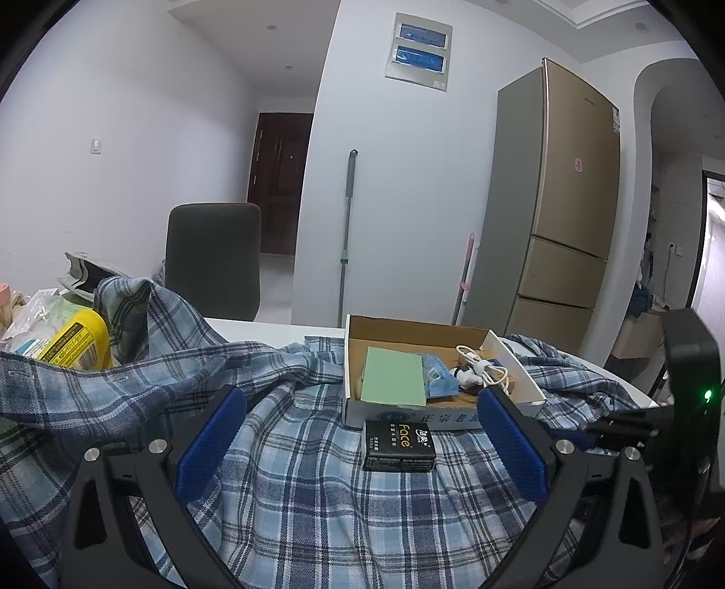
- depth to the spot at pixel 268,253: 3.92 m
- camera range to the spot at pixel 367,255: 1.41 m
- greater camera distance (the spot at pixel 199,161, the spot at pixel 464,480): the spot at pixel 199,161
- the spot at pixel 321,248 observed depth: 1.39 m
